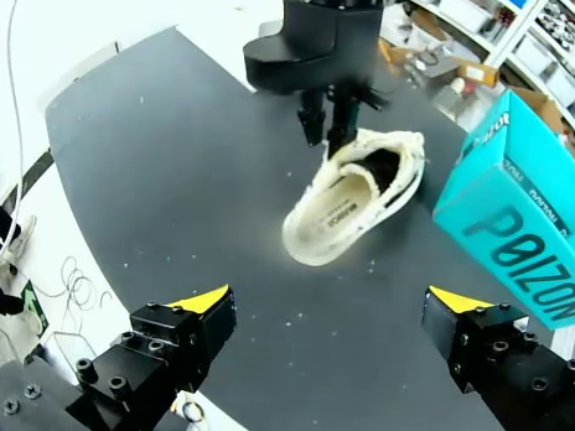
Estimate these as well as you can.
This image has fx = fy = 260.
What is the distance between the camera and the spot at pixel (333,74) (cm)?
17.9
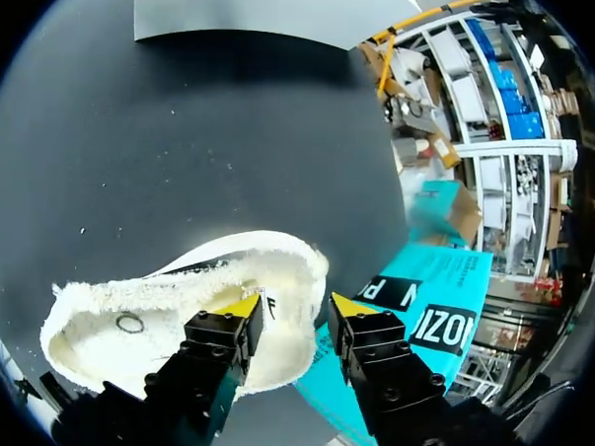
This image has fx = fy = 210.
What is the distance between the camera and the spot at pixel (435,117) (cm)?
145.0
